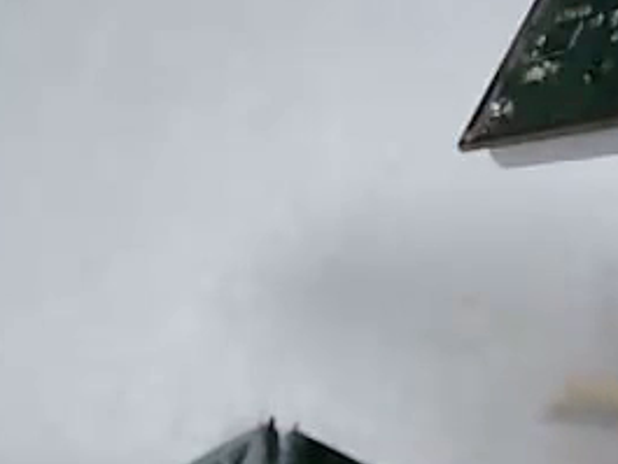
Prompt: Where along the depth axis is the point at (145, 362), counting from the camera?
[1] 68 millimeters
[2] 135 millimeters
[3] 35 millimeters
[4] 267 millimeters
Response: 4

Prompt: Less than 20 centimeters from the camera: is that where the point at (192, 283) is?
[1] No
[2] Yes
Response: 1

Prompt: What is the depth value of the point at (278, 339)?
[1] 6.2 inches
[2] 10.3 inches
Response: 2

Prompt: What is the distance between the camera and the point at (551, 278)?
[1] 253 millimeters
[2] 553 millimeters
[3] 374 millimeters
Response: 1

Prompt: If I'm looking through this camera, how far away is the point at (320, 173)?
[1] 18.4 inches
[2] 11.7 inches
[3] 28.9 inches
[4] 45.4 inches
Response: 2

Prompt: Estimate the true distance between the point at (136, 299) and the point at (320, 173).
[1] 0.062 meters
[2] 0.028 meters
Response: 1

